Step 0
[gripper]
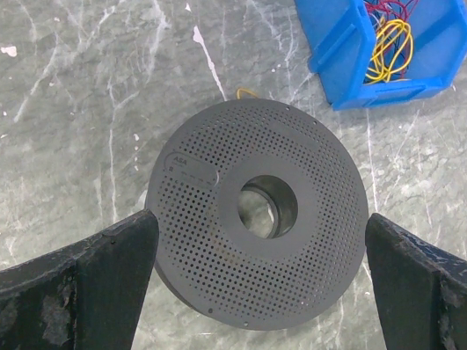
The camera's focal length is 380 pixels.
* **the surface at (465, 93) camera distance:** 51.7cm
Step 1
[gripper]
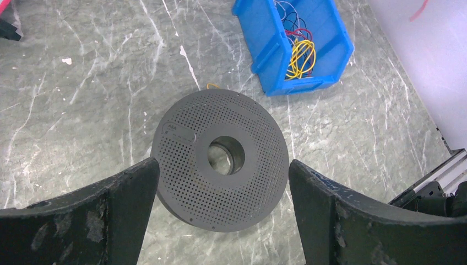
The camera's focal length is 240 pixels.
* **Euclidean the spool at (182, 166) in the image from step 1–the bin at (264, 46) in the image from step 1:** 24.7cm
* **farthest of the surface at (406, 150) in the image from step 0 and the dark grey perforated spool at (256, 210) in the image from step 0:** The surface at (406, 150) in the image from step 0
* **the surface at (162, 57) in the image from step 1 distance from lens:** 40.9cm
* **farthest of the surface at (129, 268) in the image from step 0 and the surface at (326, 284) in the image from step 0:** The surface at (326, 284) in the image from step 0
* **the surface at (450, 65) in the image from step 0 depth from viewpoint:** 41.6cm
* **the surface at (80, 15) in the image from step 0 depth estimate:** 39.6cm
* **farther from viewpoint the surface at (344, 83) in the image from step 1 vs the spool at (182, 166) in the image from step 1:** The surface at (344, 83) in the image from step 1
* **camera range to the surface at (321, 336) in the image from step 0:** 37.3cm
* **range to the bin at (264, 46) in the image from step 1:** 40.5cm
